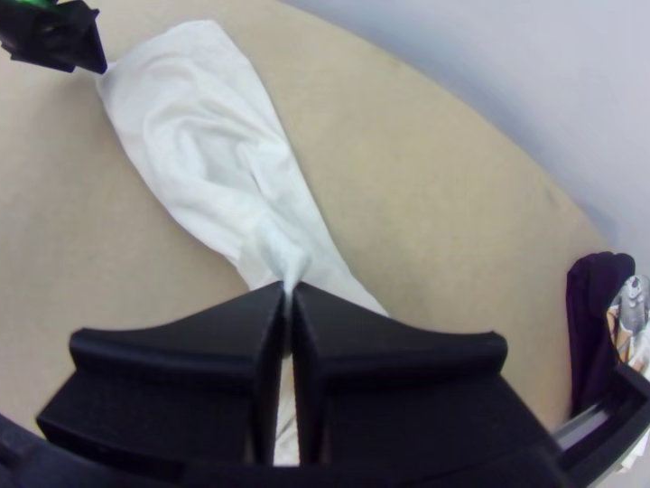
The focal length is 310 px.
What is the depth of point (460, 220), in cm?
28.5
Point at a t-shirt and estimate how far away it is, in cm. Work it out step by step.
Pixel: (203, 136)
Opposite edges: (179, 224), (296, 161)
Apparent span = √((296 − 179)² + (224 − 161)²) = 133 px
Real span ≈ 10.8 cm
Depth = focal length × real span ÷ apparent span = 310 × 10.8 ÷ 133 = 25.2 cm
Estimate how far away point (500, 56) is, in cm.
30.9
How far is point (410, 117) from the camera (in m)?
0.327
